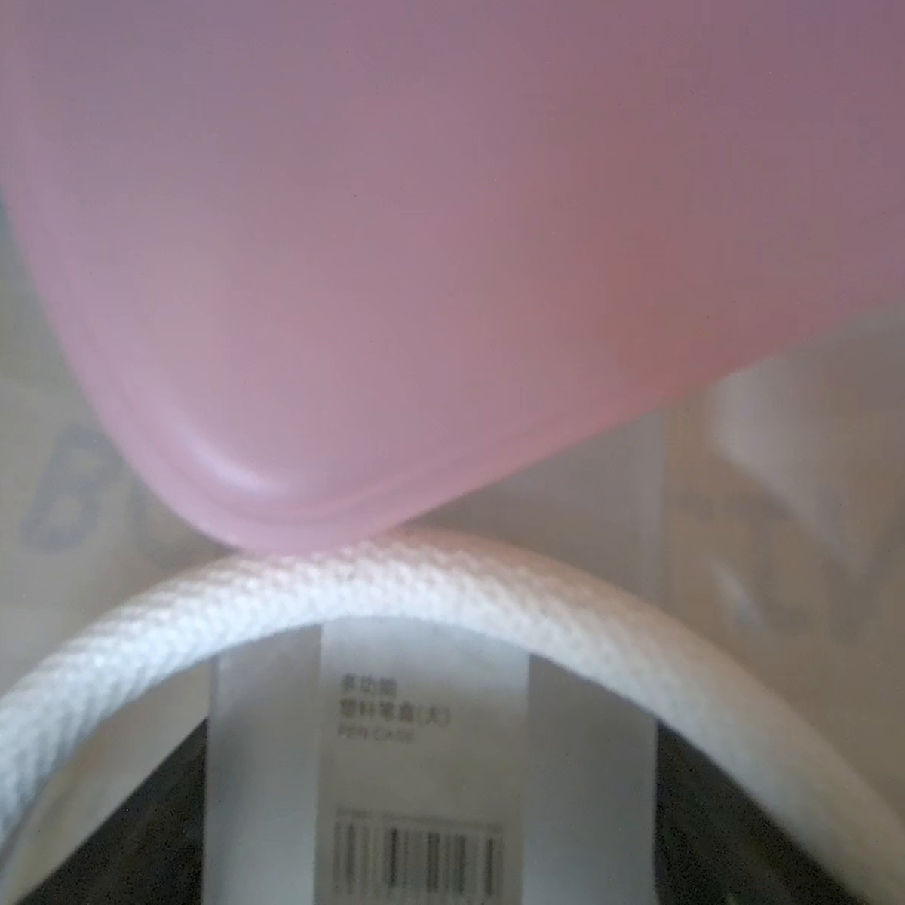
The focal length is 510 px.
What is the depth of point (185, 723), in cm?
10.4
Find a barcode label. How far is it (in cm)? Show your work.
Position in the image: (395, 862)
Endpoints: (332, 859), (503, 866)
Apparent span = √((503 - 332)² + (866 - 859)²) = 171 px
Real span ≈ 2.4 cm
Depth = focal length × real span / apparent span = 510 × 2.4 / 171 = 7.2 cm
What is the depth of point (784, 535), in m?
0.112
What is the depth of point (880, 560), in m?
0.108
